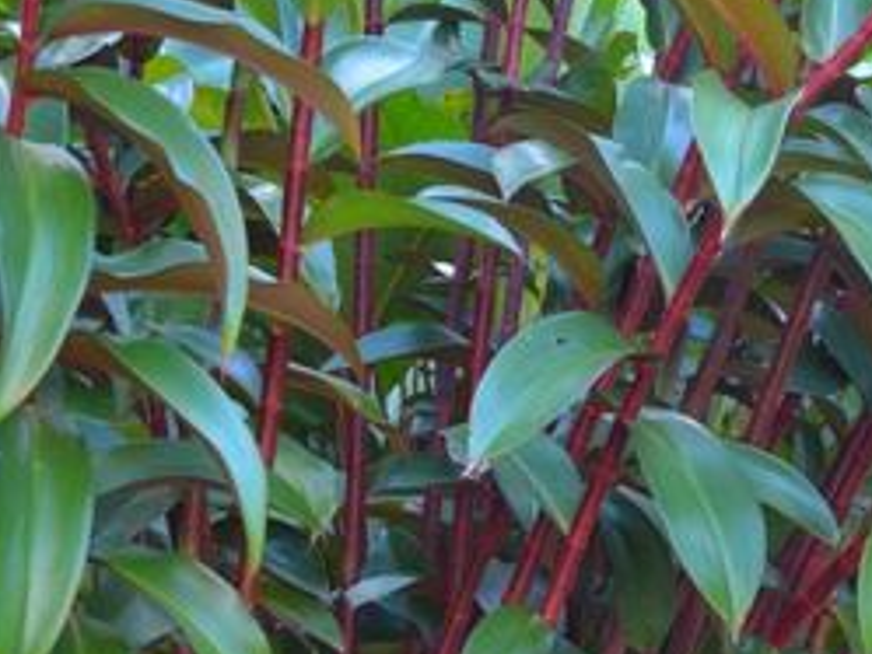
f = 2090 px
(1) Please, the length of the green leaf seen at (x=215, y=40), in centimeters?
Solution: 19.5 cm
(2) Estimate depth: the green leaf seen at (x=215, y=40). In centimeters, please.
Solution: 130.2 cm
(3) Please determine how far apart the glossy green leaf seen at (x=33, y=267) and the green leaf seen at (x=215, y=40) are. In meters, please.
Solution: 0.189 m
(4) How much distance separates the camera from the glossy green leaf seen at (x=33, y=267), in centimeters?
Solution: 123.2 cm
